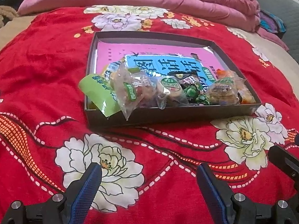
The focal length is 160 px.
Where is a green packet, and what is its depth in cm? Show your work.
Pixel: (99, 94)
Edge pixels: (91, 102), (111, 87)
Apparent size = √((111 − 91)² + (102 − 87)²) = 25 px
Physical size ≈ 3.0 cm
Depth = focal length × physical size ÷ apparent size = 160 × 3.0 ÷ 25 = 19.2 cm
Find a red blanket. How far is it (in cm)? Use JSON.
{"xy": [25, 75], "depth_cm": 22.3}
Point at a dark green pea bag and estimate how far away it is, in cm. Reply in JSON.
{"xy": [195, 95], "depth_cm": 21.7}
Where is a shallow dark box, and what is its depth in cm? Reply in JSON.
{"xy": [169, 117], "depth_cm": 21.3}
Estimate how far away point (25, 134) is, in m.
0.163
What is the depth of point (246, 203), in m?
0.065
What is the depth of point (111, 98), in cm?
17.8
